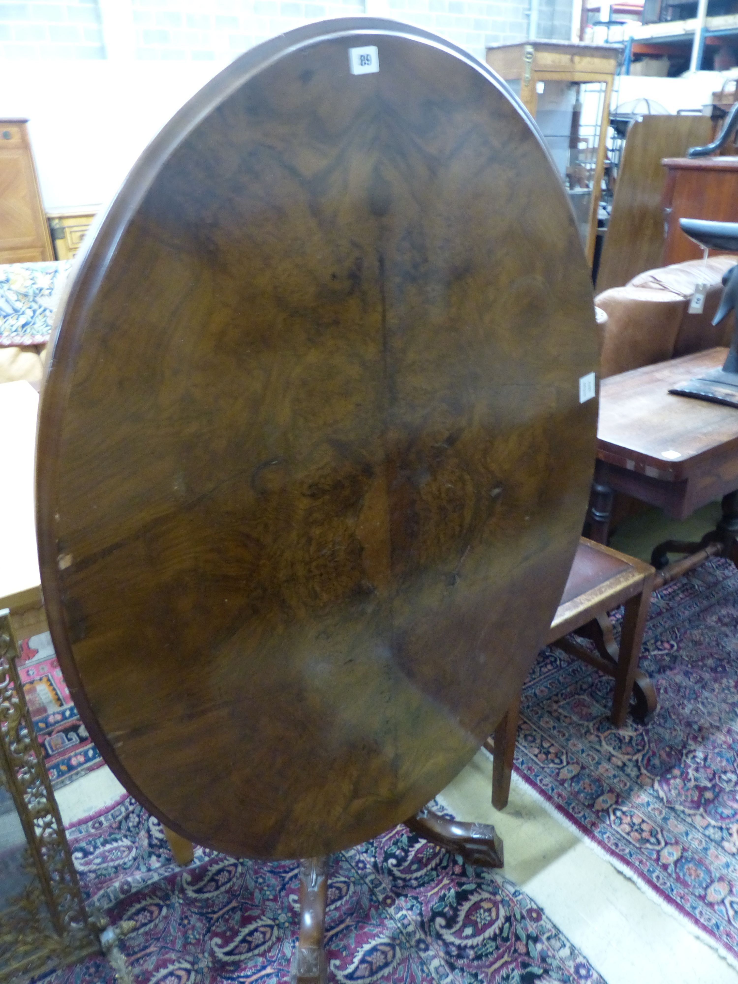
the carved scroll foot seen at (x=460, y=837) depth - 1.56 metres
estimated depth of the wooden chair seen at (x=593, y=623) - 1.85 metres
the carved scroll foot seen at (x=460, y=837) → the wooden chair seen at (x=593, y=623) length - 0.50 metres
